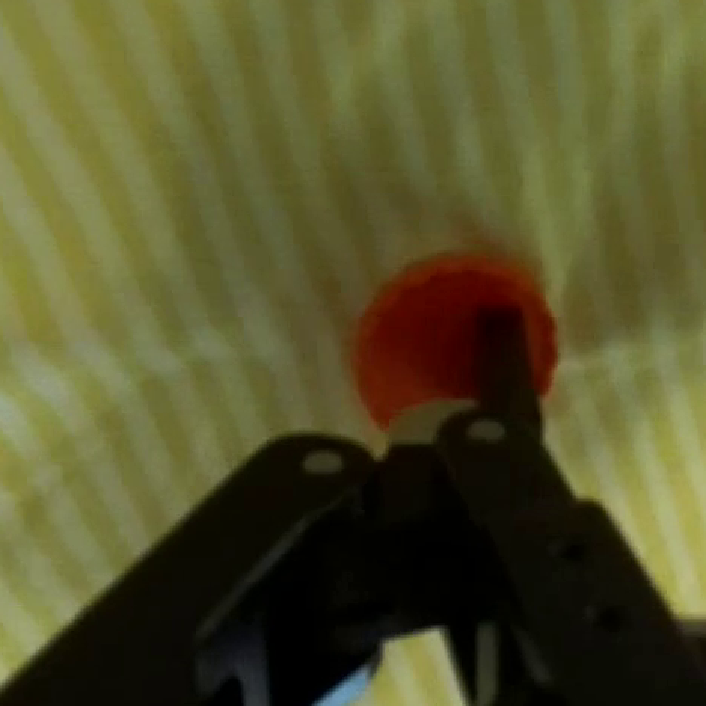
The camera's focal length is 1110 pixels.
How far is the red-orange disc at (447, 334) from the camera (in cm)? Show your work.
Actual size ≈ 3.0 cm
Endpoints: (352, 356), (549, 312)
Size in the image = √((549 − 352)² + (356 − 312)²) = 202 px
Distance = focal length × actual size ÷ size in the image = 1110 × 3.0 ÷ 202 = 16.5 cm
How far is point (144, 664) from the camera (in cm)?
8.9
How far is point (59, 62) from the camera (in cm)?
13.8
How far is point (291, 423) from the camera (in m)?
0.17
